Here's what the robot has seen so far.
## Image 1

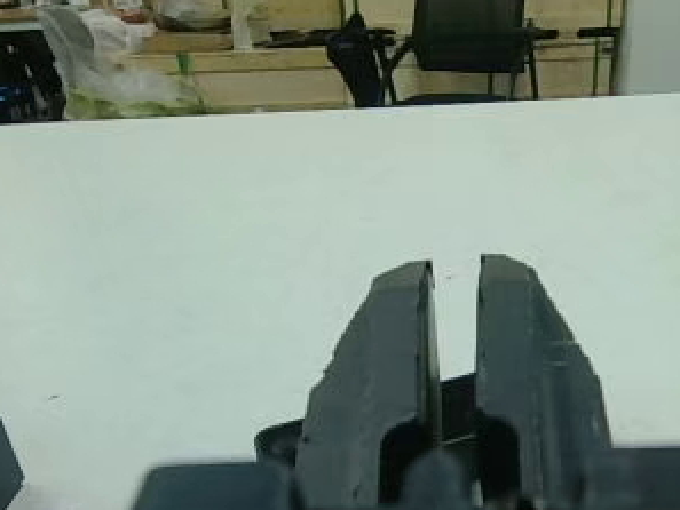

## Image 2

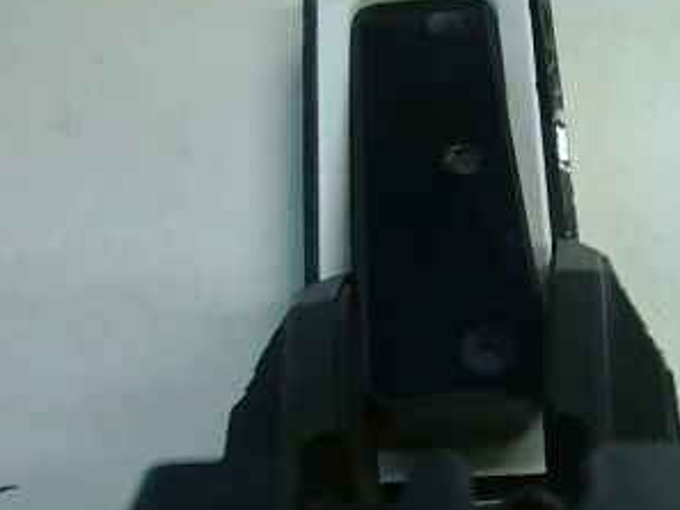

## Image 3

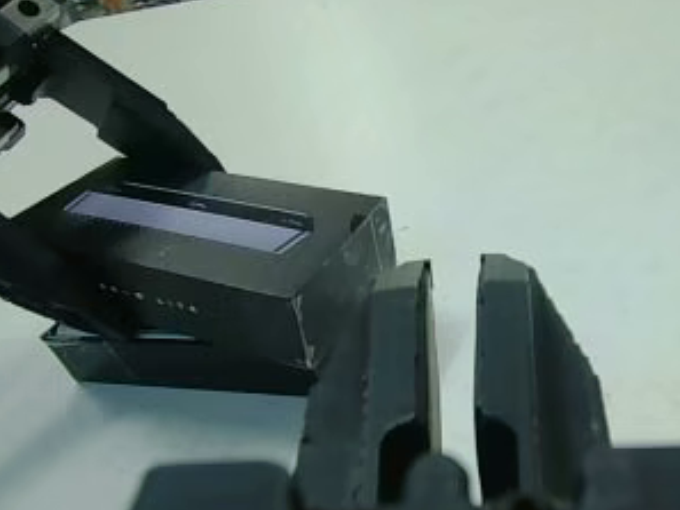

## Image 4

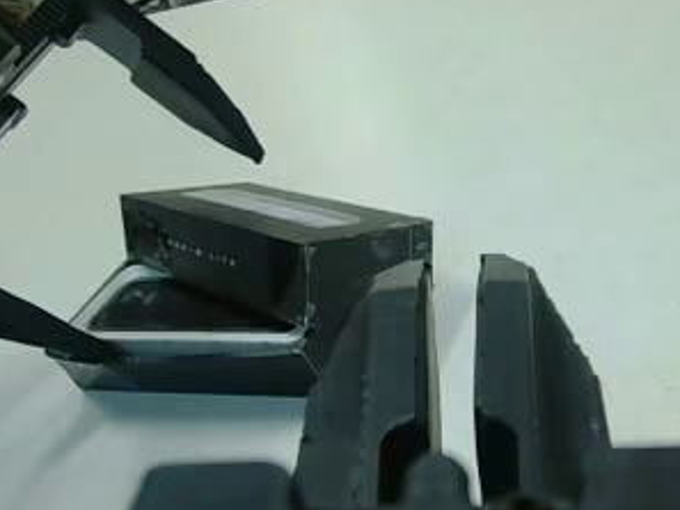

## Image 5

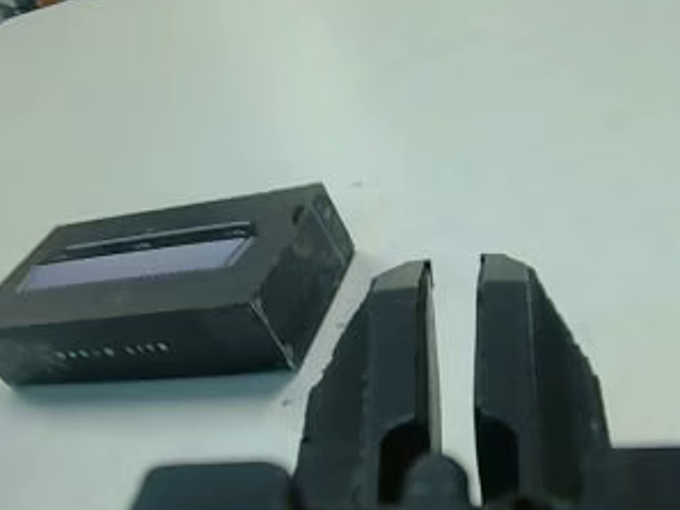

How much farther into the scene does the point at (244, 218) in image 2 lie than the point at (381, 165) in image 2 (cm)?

3

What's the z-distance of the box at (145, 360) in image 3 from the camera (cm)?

23

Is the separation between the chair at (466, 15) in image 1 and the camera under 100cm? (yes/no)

no

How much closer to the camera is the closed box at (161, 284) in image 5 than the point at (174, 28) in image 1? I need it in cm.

262

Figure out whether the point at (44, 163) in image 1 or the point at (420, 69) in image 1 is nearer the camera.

point at (44, 163) in image 1

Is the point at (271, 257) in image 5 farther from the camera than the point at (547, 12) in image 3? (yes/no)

no

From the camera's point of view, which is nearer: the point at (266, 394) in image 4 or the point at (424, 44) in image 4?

point at (266, 394) in image 4

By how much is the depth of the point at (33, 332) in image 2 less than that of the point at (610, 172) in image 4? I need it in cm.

10

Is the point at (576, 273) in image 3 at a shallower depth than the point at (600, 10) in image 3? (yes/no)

yes

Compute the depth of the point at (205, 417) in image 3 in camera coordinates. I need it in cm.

21

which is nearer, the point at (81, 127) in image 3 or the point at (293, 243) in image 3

point at (293, 243) in image 3

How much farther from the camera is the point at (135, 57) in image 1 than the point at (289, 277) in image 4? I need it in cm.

226

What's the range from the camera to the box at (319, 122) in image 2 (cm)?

12

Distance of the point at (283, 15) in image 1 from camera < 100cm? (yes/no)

no

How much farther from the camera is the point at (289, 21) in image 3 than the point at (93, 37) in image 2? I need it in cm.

46

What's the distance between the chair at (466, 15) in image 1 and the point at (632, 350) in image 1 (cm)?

232

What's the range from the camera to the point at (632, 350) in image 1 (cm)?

22

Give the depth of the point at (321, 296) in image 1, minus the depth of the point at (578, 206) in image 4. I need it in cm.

5

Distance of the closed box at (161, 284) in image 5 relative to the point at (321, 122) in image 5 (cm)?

14

